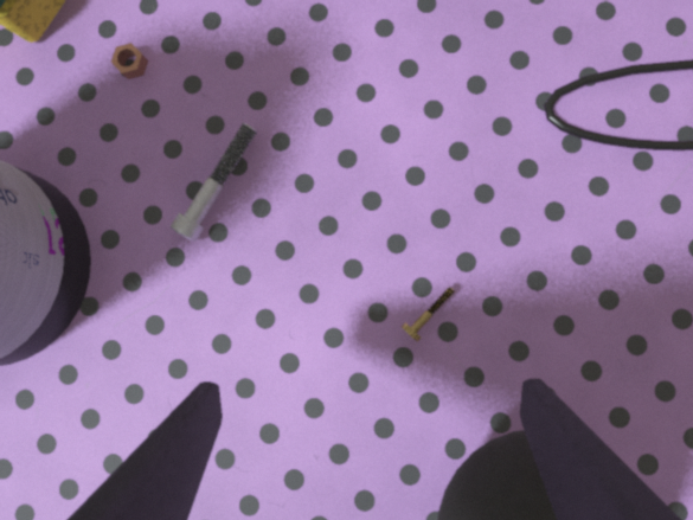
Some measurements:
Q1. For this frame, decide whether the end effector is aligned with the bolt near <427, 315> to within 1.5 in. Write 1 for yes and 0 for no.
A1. 1

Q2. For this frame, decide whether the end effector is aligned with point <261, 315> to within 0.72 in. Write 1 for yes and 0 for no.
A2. 0

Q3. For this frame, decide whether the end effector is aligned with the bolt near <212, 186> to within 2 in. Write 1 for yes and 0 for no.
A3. 0

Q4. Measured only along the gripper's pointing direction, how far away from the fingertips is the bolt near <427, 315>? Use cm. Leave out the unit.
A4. 5

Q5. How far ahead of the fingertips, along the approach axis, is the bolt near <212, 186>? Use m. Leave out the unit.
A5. 0.07

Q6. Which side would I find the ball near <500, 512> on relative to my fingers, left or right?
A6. right

